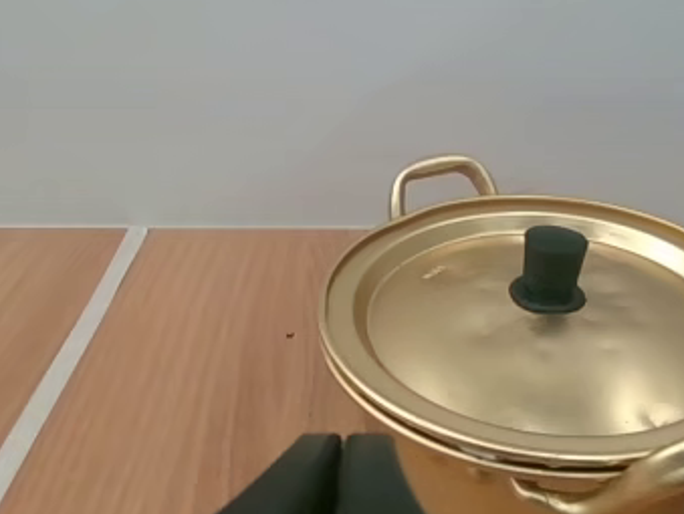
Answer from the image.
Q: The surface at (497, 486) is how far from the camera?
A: Approximately 23.2 centimetres.
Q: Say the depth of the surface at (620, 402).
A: Approximately 23.6 centimetres.
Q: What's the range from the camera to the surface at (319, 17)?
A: Approximately 43.5 centimetres.
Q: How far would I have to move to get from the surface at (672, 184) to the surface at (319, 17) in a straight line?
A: Approximately 23.7 centimetres.
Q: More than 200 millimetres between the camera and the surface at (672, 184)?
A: Yes.
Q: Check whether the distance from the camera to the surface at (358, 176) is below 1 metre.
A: Yes.
